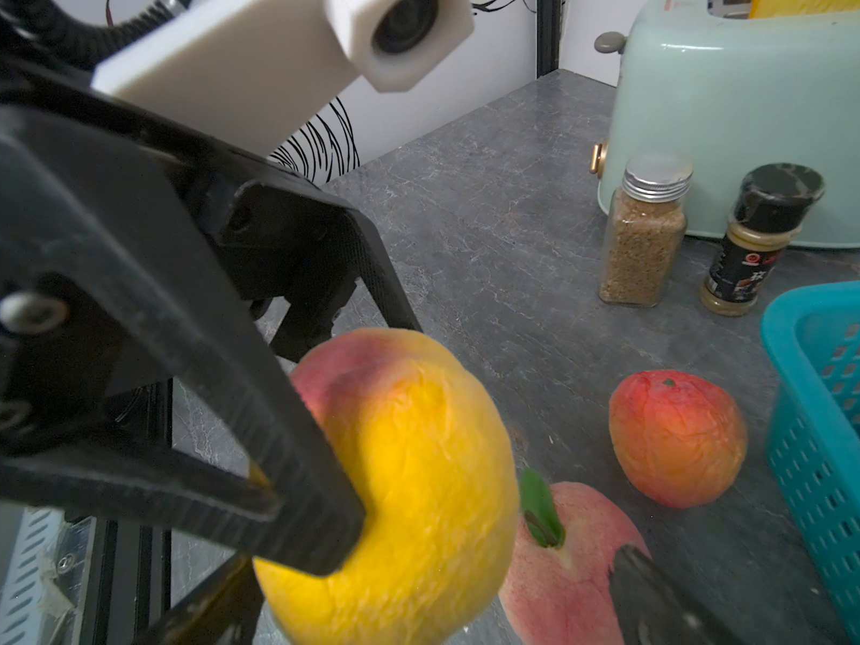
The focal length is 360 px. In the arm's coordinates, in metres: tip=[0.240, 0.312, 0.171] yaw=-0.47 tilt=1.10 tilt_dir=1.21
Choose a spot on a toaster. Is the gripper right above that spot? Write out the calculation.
Toaster: pixel (837, 92)
Where the gripper would land: (440, 526)
Error right in the image: about 0.249 m
Error up in the image: about 0.235 m
Image right, in the arm's axes = (cos(yaw), sin(yaw)) = (cos(-0.47), sin(-0.47)) = (0.892, -0.453)
Image up, in the arm's axes = (-sin(yaw), cos(yaw)) = (0.453, 0.892)
Move = error right * image right + error up * image up = 0.249 * (0.892, -0.453) + 0.235 * (0.453, 0.892) = (0.329, 0.097) m
Goal = tip + move = (0.240, 0.312) + (0.329, 0.097) = (0.569, 0.409) m
Length of the move = sqrt(0.329^2 + 0.097^2) = 0.343 m
Lined up (within 0.02 m)? 0.343 >= 0.02, so no
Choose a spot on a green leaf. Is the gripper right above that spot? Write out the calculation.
Green leaf: pixel (536, 495)
Where the gripper would land: (440, 526)
Error right in the image: about 0.029 m
Error up in the image: about 0.028 m
Image right, in the arm's axes = (cos(yaw), sin(yaw)) = (cos(-0.47), sin(-0.47)) = (0.892, -0.453)
Image up, in the arm's axes = (-sin(yaw), cos(yaw)) = (0.453, 0.892)
Move = error right * image right + error up * image up = 0.029 * (0.892, -0.453) + 0.028 * (0.453, 0.892) = (0.039, 0.012) m
Goal = tip + move = (0.240, 0.312) + (0.039, 0.012) = (0.279, 0.324) m
Length of the move = sqrt(0.039^2 + 0.012^2) = 0.041 m
Lined up (within 0.02 m)? 0.041 >= 0.02, so no
